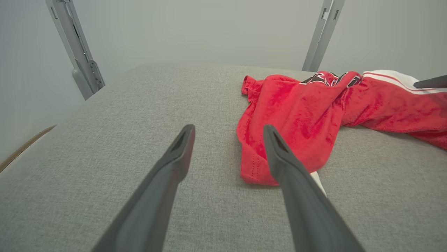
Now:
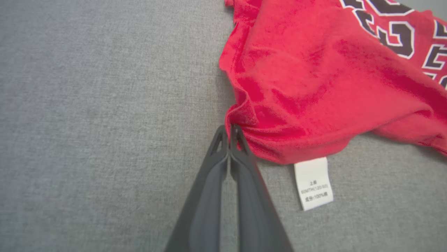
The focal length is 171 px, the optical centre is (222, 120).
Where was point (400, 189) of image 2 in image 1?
[372, 204]
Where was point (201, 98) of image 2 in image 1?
[228, 143]
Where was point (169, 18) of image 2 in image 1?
[209, 101]
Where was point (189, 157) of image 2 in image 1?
[221, 174]
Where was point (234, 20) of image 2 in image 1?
[249, 100]
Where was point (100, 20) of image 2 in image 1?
[172, 103]
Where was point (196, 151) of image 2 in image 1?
[225, 171]
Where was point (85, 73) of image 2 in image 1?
[166, 130]
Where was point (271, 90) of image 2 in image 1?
hidden
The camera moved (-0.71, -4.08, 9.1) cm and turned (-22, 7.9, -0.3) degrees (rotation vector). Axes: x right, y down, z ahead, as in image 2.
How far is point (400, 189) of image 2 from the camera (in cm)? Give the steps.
Match in image 1: (372, 204)
Lens distortion: too large to triangulate
Depth ≈ 12.9 cm
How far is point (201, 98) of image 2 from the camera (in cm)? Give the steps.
Match in image 1: (228, 143)
Lens distortion: small
With the camera's turn undone = (228, 143) rotated by (22, -7.9, 0.3) degrees = (204, 76)
Shift in y = 76 - 98 = -22 px
Pixels from centre = 76 - 120 = -44 px
Depth = (focal length × move down - pixels from centre × move ahead) / shift = (171 × (-4.08) - (-44) × 9.1) / (-22) = (-697.68 - (-400.4)) / (-22) = -297.28 / (-22) = 13.5 cm
